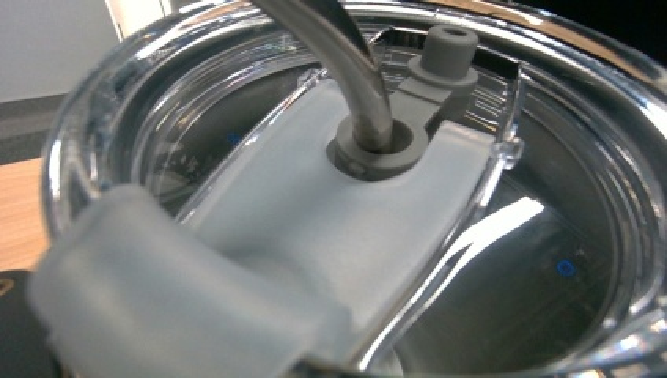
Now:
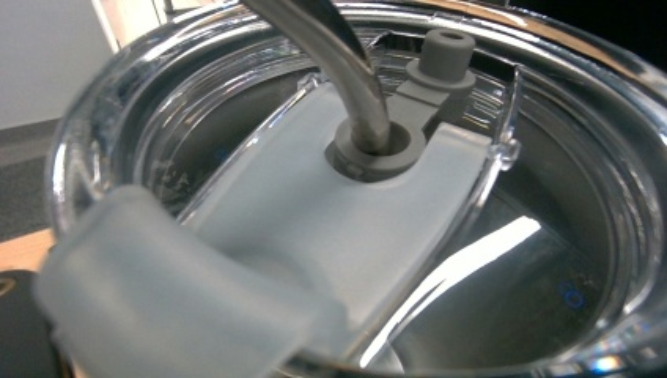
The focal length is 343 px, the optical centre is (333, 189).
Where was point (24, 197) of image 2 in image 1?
hidden
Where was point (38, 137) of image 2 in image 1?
[40, 112]
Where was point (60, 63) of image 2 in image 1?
[64, 40]
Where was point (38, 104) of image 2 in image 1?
[41, 79]
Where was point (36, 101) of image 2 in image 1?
[40, 76]
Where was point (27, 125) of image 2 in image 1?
[29, 99]
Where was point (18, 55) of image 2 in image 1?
[23, 30]
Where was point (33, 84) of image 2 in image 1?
[37, 59]
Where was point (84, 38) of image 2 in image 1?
[89, 16]
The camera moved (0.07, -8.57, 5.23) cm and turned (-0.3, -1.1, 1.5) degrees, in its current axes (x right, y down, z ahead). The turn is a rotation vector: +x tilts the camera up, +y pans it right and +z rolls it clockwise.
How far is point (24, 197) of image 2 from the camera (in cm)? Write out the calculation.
Match in image 1: hidden, so can't triangulate
Estimated depth ~ 120.9 cm
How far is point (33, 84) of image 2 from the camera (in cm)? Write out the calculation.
Match in image 1: (37, 59)
Lens distortion: small
Without the rotation = (37, 59) rotated by (0.3, 1.1, -1.5) degrees = (45, 67)
Shift in y = 67 - 84 = -17 px
Pixels from centre = 67 - 189 = -122 px
Depth = (focal length * move down - pixels from centre * move ahead) / shift = (343 * (-8.57) - (-122) * 5.23) / (-17) = (-2939.51 - (-638.06)) / (-17) = -2301.45 / (-17) = 135.4 cm
